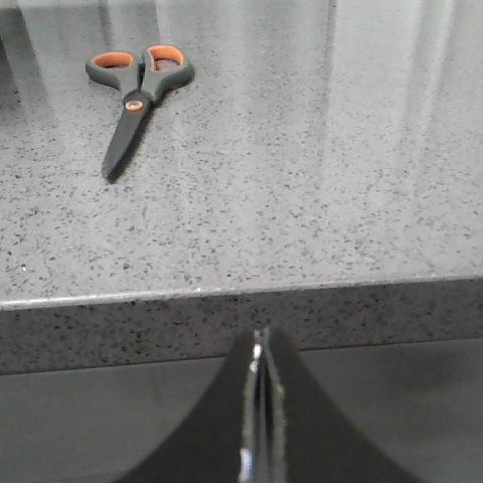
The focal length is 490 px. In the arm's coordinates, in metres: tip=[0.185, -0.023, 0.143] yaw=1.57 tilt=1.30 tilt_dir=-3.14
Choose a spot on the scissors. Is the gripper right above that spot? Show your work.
Scissors: at (142, 77)
Going straight down, the gripper lands at: (269, 459)
Error right in the image ≈ -0.085 m
Error up in the image ≈ 0.293 m
Image right, in the arm's axes = (cos(yaw), sin(yaw)) = (cos(1.57), sin(1.57)) = (0.001, 1.000)
Image up, in the arm's axes = (-sin(yaw), cos(yaw)) = (-1.000, 0.001)
Move = error right × image right + error up × image up = -0.085 × (0.001, 1.000) + 0.293 × (-1.000, 0.001) = (-0.293, -0.085) m
Target = tip + move = (0.185, -0.023) + (-0.293, -0.085) = (-0.108, -0.108) m
Length of the move = √((-0.293)² + (-0.085)²) = 0.305 m
Lined up (within 0.02 m)? 0.305 ≥ 0.02, so no
